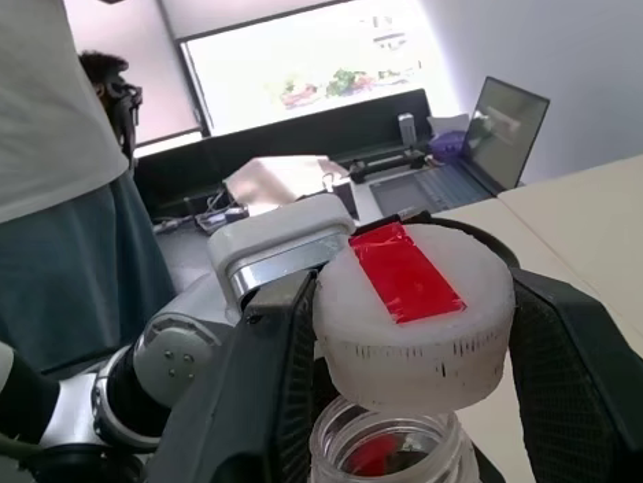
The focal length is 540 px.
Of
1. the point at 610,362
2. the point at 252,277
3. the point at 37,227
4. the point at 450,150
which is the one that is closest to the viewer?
the point at 610,362

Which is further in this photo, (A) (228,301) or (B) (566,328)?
(A) (228,301)

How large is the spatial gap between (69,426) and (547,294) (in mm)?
350

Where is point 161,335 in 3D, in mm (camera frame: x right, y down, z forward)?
(-87, 51, 297)

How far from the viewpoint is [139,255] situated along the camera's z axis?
3.773ft

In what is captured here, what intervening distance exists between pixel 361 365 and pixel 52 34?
101.1 cm

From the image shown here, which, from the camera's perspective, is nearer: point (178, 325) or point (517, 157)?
point (178, 325)

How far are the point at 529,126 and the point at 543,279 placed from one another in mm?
1021

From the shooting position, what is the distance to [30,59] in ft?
2.913

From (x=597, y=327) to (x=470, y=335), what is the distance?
0.058ft

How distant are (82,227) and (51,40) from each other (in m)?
0.315

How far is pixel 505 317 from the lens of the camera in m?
0.084

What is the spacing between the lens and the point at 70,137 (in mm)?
936

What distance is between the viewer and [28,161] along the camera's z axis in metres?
0.898

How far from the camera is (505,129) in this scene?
107.4 centimetres

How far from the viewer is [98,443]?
34.9 cm

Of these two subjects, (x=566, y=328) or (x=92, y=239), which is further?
(x=92, y=239)

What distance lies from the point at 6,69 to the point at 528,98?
0.904 metres

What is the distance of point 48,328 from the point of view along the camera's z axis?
931mm

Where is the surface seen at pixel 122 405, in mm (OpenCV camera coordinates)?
(-122, 100, 338)

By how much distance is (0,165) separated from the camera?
878mm

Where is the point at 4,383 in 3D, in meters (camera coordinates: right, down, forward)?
(-0.191, 0.086, 0.335)

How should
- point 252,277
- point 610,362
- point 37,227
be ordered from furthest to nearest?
1. point 37,227
2. point 252,277
3. point 610,362
